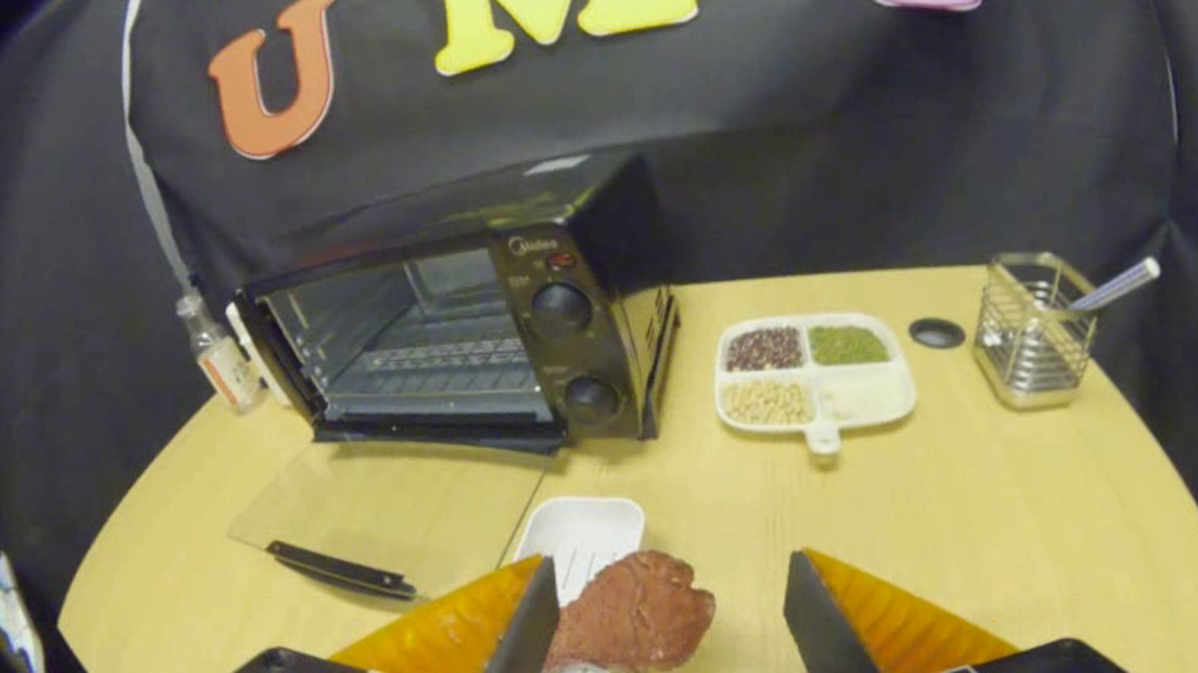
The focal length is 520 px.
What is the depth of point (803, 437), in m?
0.367
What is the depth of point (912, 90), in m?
0.483
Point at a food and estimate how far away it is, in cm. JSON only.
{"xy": [762, 403], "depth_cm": 38.4}
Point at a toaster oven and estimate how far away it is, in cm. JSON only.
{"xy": [463, 323], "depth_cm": 49.8}
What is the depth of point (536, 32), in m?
0.484
